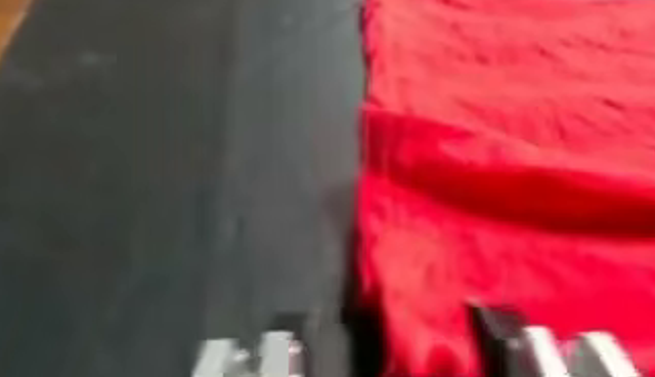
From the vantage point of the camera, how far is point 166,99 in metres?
0.37

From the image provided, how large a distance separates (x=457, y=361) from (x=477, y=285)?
3.7cm

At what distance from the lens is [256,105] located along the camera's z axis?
1.205 ft

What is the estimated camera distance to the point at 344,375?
25.6 cm

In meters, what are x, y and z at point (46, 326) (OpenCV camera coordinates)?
(-0.102, 0.050, 0.254)

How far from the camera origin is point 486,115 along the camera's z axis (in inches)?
13.74

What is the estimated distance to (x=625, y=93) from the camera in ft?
1.18

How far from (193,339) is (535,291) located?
13.6 centimetres

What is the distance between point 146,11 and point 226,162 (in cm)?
17.3

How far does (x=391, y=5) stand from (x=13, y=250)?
0.28 meters

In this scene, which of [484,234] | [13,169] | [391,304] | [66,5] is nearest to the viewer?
[391,304]

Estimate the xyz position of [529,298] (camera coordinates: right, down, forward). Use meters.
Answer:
(0.083, 0.045, 0.271)

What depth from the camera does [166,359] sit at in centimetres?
24.5

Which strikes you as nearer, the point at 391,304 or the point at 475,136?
the point at 391,304

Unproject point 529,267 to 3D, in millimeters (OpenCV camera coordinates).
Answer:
(84, 33, 276)

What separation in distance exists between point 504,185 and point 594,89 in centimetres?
11.6

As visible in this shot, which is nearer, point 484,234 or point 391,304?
point 391,304

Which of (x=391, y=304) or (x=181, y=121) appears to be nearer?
(x=391, y=304)

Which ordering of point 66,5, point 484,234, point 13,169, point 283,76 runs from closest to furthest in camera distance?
point 484,234
point 13,169
point 283,76
point 66,5

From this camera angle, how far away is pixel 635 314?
0.27 metres

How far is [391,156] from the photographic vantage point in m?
0.32

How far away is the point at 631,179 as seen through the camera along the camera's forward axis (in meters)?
0.29

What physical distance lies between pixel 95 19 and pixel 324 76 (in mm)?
161
